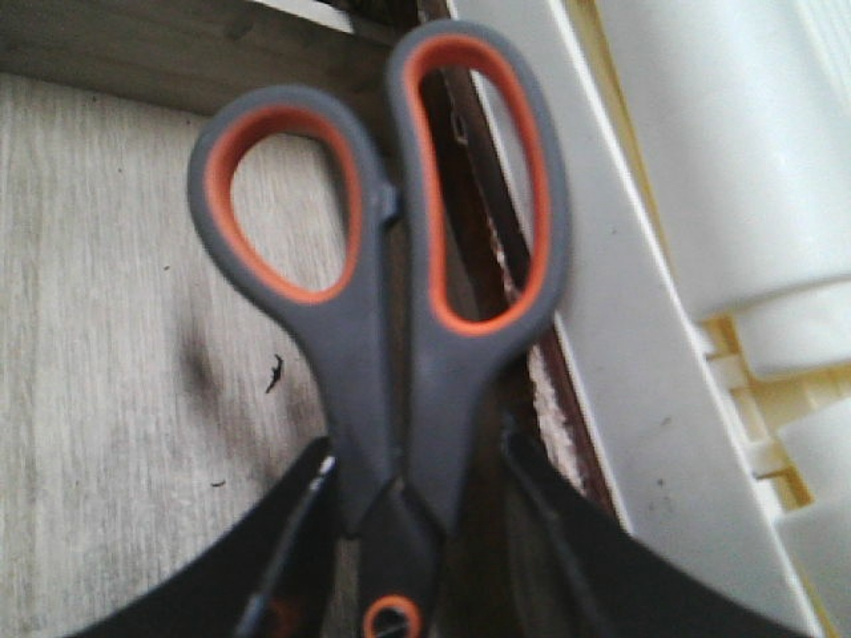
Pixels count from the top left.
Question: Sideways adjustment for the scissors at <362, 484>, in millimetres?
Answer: left 12

